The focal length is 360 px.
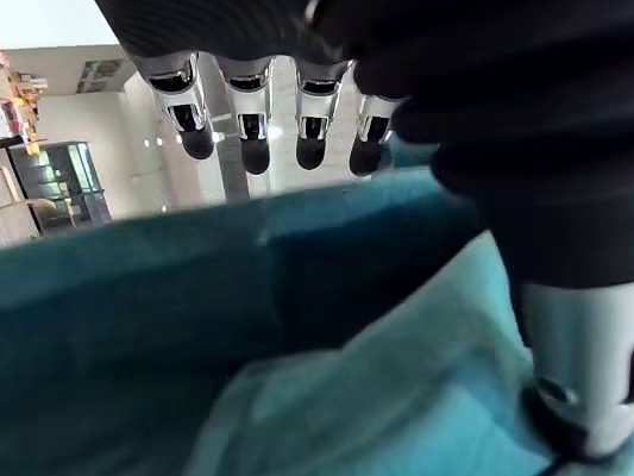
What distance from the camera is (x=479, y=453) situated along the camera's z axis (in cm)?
8.6

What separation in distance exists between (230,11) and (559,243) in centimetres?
7.9

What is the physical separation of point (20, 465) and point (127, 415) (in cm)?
2.9

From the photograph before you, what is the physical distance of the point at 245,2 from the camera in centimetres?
7.4

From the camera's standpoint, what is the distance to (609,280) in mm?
66

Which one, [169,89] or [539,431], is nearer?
[539,431]

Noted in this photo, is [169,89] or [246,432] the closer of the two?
[246,432]

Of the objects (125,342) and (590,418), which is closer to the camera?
(590,418)

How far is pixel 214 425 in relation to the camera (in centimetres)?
9.5

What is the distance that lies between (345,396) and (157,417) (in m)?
0.057

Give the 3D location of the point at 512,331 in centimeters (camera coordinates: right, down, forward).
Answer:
(5.3, 2.6, 9.7)

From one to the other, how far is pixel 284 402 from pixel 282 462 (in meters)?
0.015

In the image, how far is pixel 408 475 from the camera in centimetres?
7.9

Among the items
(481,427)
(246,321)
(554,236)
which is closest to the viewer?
(554,236)

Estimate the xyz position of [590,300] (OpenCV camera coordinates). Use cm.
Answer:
(5.2, 1.2, 6.9)

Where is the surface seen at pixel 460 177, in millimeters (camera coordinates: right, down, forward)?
(27, -11, 70)

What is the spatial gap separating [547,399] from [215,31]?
0.383 ft

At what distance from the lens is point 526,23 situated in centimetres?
4.8

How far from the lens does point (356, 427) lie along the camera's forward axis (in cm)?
9.2

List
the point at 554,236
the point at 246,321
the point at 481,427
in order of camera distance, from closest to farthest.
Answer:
the point at 554,236 < the point at 481,427 < the point at 246,321

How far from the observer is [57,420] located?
10.3 centimetres

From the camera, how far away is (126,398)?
4.32 inches

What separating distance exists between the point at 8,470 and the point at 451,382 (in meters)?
0.123
